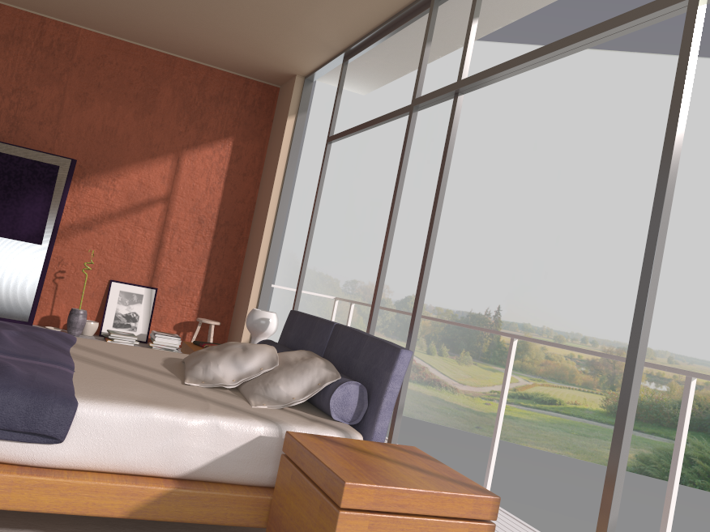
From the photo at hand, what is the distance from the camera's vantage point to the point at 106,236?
698 centimetres

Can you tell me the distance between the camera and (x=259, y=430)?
9.21 feet

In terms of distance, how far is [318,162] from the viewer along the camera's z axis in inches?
994

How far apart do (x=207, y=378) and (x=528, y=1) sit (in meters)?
3.06

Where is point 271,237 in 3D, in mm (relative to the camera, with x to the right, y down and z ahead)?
(-811, -278, 7003)

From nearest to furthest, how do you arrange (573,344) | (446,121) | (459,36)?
1. (459,36)
2. (573,344)
3. (446,121)

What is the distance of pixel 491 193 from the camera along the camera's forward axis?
23358 mm

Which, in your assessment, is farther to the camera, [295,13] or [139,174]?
[139,174]

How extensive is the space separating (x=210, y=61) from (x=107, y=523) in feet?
17.3

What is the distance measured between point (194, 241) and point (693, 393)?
5244mm

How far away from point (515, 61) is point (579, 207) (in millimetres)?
20014

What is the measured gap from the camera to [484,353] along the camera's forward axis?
2292 centimetres

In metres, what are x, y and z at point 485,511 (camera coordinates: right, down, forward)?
(0.42, 0.80, 2.35)

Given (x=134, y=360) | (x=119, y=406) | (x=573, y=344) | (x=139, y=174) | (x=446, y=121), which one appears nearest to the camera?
(x=119, y=406)

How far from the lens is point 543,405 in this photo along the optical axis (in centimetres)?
2225

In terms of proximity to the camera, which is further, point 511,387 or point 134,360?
point 511,387

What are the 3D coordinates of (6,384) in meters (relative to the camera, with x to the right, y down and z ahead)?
(-1.20, 0.41, 2.48)

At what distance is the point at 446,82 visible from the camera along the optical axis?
24.2 m

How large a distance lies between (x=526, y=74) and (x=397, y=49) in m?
18.9

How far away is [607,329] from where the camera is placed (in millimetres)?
21934

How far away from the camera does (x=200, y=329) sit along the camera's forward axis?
7355 mm

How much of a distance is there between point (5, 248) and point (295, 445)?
15.4ft
